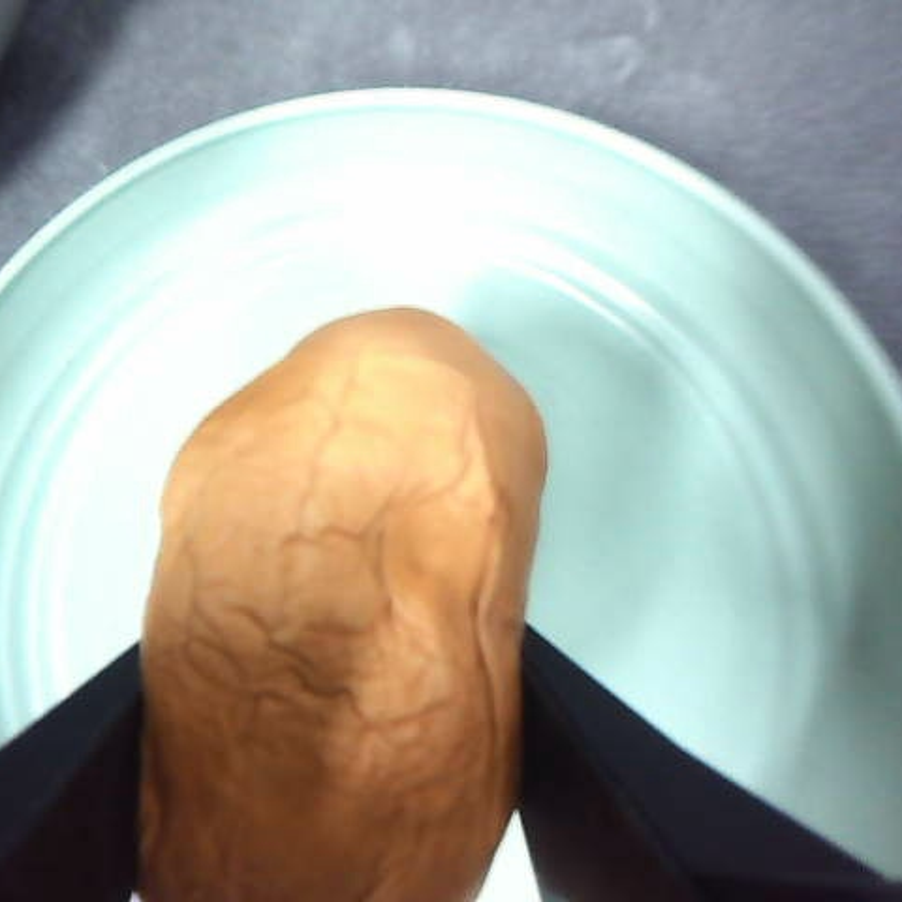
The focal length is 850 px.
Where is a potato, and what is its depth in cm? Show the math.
Pixel: (333, 637)
Edges: (151, 593), (522, 626)
Size in pixels = √((522 − 151)² + (626 − 593)²) = 372 px
Actual size ≈ 4.3 cm
Depth = focal length × actual size / size in pixels = 850 × 4.3 / 372 = 9.8 cm
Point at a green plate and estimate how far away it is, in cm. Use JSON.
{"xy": [724, 564], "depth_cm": 15.8}
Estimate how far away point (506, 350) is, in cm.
17.4
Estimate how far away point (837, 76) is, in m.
0.17
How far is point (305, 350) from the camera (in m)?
0.11
